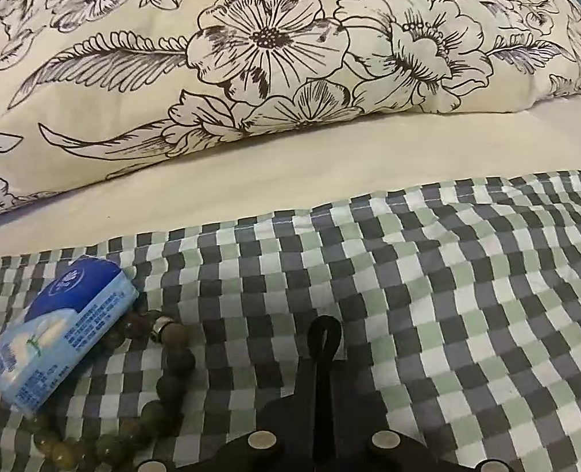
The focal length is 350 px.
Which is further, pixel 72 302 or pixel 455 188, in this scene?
pixel 455 188

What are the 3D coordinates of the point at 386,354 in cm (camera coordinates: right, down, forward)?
(3.3, 4.1, 11.6)

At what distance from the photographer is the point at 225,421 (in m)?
0.108

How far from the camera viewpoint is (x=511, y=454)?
0.078 meters

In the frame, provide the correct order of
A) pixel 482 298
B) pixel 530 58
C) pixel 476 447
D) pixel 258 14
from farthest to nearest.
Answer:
pixel 530 58
pixel 258 14
pixel 482 298
pixel 476 447

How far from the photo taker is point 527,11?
0.251 metres

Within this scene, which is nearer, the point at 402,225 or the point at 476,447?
the point at 476,447

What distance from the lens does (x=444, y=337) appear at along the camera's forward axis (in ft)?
0.377

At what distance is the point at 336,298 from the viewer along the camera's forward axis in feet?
0.443

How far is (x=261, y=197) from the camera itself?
0.205 meters

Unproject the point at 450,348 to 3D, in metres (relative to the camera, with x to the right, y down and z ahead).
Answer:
(0.057, 0.039, 0.112)

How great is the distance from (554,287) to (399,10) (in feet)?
0.703

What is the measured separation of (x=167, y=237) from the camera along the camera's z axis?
0.176 meters

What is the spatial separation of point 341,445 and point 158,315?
10.0 cm

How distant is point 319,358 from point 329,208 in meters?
0.078

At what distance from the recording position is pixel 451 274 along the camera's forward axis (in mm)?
130

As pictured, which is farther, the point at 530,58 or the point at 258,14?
the point at 530,58

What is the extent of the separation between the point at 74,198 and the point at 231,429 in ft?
0.713

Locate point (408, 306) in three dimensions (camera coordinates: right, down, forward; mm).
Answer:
(44, 26, 126)

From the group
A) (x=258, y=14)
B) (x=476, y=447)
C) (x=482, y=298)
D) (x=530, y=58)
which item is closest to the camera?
(x=476, y=447)

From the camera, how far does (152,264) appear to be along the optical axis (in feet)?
0.541

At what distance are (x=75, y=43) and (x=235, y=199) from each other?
0.164 m
